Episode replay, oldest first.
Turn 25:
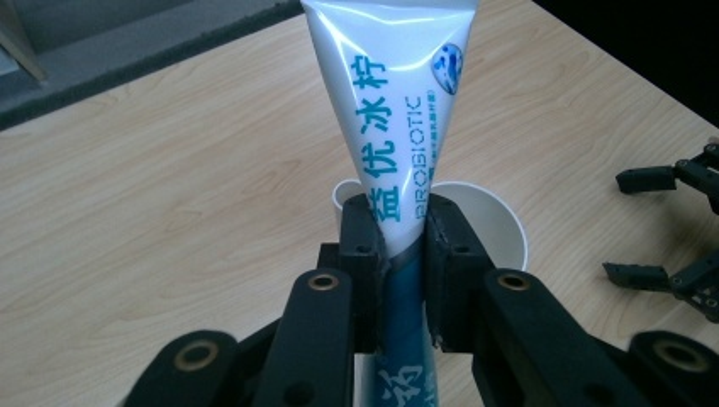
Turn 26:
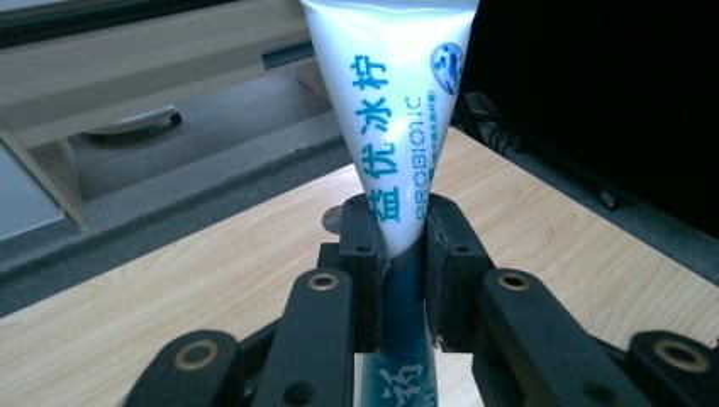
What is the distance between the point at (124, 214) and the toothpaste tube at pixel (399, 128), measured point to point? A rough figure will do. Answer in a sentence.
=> The straight-line distance between the point at (124, 214) and the toothpaste tube at pixel (399, 128) is 156 cm.
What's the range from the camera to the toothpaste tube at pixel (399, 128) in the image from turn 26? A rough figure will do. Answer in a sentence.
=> The depth of the toothpaste tube at pixel (399, 128) in the image from turn 26 is 8 cm.
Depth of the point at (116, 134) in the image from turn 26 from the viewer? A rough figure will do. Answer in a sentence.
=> Seen from the camera, the point at (116, 134) in the image from turn 26 lies at a depth of 176 cm.
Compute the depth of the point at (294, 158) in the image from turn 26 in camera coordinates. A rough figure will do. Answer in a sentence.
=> The distance from the camera to the point at (294, 158) in the image from turn 26 is 156 cm.
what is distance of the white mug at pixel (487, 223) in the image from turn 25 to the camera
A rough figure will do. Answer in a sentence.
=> The white mug at pixel (487, 223) in the image from turn 25 appears at a camera distance of 23 cm.
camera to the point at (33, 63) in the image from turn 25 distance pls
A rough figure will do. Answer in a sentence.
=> The distance between the camera and the point at (33, 63) in the image from turn 25 comes out to 118 cm.
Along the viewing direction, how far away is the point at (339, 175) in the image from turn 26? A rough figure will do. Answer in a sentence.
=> The point at (339, 175) in the image from turn 26 is at a depth of 51 cm.
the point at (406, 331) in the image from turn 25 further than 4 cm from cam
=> yes
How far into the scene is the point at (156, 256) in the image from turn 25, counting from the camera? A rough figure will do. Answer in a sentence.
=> The point at (156, 256) in the image from turn 25 sits 30 cm from the camera.
